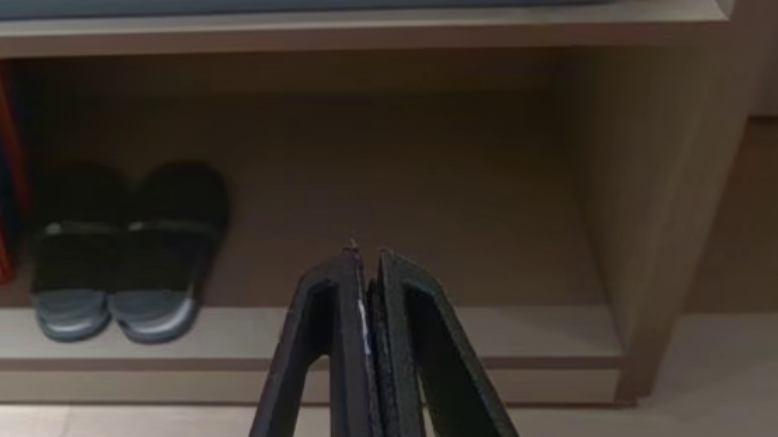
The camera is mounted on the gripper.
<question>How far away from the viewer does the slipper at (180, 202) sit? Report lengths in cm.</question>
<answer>104.8</answer>
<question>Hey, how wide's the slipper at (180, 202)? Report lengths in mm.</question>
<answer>97</answer>
